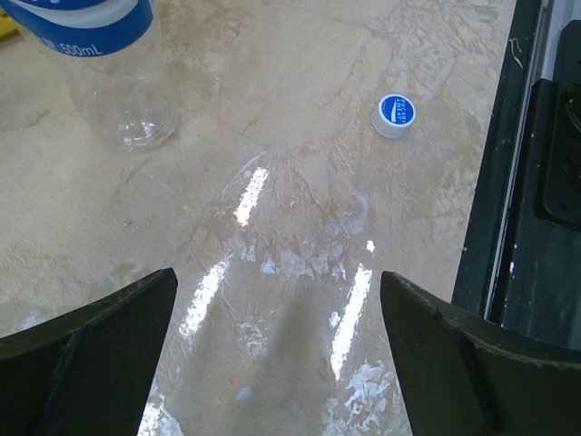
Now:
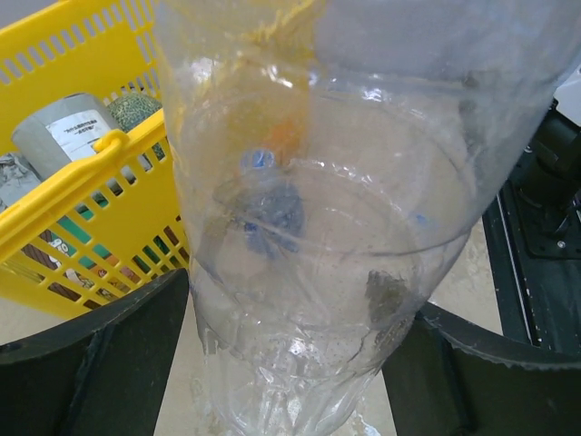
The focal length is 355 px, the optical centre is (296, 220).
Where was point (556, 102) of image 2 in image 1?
out of view
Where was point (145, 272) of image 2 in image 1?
out of view
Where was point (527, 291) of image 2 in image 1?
[512, 266]
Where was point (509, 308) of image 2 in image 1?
[473, 284]
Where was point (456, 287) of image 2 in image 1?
[404, 228]
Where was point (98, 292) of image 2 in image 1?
out of view
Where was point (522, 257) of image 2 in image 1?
[524, 211]
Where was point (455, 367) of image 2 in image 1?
on the gripper
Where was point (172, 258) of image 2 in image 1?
out of view
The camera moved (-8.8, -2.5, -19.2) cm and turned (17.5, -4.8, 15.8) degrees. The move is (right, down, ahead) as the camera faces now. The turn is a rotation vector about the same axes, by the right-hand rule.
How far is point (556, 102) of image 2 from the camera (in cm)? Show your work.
Match in image 1: out of view, so can't triangulate
Depth ~ 37.6 cm
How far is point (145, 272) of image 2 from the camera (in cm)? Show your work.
Match in image 1: out of view, so can't triangulate
Depth ~ 39.3 cm
